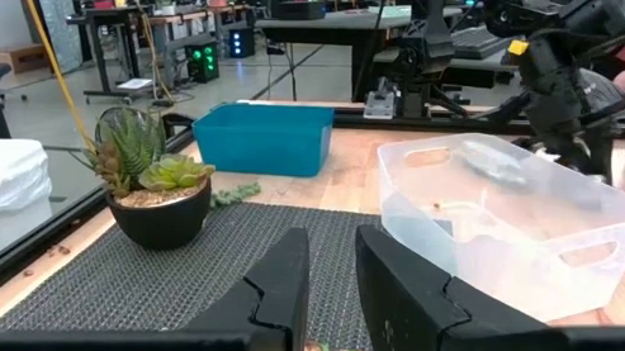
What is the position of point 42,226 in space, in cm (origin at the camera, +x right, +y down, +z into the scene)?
(-28.7, 5.4, 41.9)

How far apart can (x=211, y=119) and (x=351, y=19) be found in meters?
0.740

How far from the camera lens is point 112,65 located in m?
4.285

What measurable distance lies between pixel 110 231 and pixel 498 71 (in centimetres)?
86.7

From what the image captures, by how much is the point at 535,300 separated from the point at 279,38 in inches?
45.50

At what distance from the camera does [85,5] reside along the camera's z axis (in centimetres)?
344.8

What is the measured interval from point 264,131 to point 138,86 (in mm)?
3858

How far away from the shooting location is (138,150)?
1.281 ft

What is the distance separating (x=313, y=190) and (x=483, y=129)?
0.361 metres

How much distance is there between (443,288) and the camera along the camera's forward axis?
2.79 inches

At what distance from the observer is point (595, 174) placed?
46.1 cm

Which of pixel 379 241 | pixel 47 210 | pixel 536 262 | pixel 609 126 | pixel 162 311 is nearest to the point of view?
pixel 379 241

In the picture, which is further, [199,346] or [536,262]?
[536,262]

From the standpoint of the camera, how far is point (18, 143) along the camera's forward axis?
140.1cm

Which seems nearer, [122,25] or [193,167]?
[193,167]

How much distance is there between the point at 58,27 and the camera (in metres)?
3.840

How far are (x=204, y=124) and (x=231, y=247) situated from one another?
250mm

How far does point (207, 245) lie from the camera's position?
1.347 feet

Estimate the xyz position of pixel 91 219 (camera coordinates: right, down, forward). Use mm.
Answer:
(-253, 51, 457)

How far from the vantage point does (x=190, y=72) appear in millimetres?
4366

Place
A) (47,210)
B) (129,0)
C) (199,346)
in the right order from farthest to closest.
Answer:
(129,0) → (47,210) → (199,346)

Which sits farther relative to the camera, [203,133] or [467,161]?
[203,133]

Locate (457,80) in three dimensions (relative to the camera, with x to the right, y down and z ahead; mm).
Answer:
(345, -228, 996)
